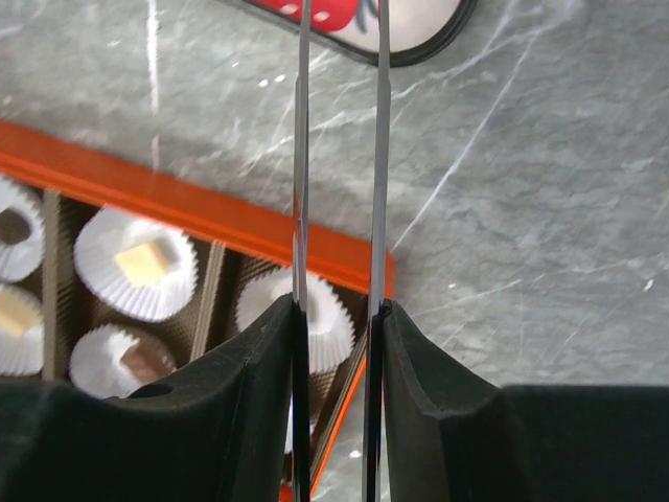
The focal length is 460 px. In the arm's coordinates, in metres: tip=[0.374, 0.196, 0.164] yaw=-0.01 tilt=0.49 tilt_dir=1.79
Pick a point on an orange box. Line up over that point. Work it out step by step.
Orange box: at (60, 167)
Spot straight below the gripper: (376, 186)
Gap right in the picture ≈ -0.184 m
Gap up in the picture ≈ 0.016 m
Picture right, in the arm's axes = (cos(yaw), sin(yaw)) = (cos(-0.01), sin(-0.01)) = (1.000, -0.010)
Picture up, in the arm's axes = (-sin(yaw), cos(yaw)) = (0.010, 1.000)
Move = gap right × picture right + gap up × picture up = -0.184 × (1.000, -0.010) + 0.016 × (0.010, 1.000) = (-0.184, 0.018) m
Target = tip + move = (0.374, 0.196) + (-0.184, 0.018) = (0.190, 0.214) m
Length of the move = √((-0.184)² + 0.018²) = 0.185 m
Already lined up (within 0.02 m)? 0.185 ≥ 0.02, so no
